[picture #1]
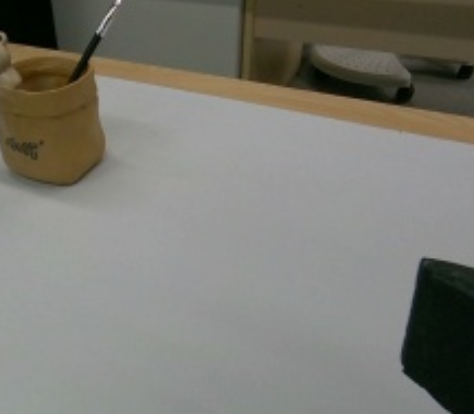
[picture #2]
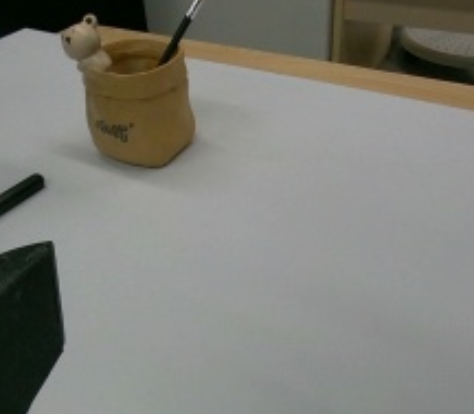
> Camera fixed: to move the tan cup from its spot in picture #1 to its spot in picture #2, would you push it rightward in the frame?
yes
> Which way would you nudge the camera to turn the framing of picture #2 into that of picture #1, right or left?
right
